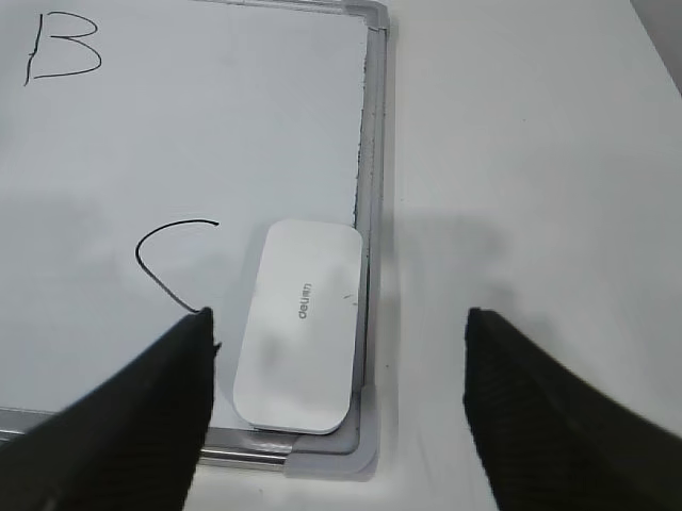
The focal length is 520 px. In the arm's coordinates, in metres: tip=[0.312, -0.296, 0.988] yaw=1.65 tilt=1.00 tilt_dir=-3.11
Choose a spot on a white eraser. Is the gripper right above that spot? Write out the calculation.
White eraser: at (299, 323)
Spot straight below the gripper: (310, 472)
Error right in the image ≈ -0.007 m
Error up in the image ≈ 0.073 m
Image right, in the arm's axes = (cos(yaw), sin(yaw)) = (cos(1.65), sin(1.65)) = (-0.079, 0.997)
Image up, in the arm's axes = (-sin(yaw), cos(yaw)) = (-0.997, -0.079)
Move = error right × image right + error up × image up = -0.007 × (-0.079, 0.997) + 0.073 × (-0.997, -0.079) = (-0.072, -0.013) m
Goal = tip + move = (0.312, -0.296) + (-0.072, -0.013) = (0.240, -0.309) m
Length of the move = √((-0.072)² + (-0.013)²) = 0.073 m
Lined up (within 0.02 m)? 0.073 ≥ 0.02, so no
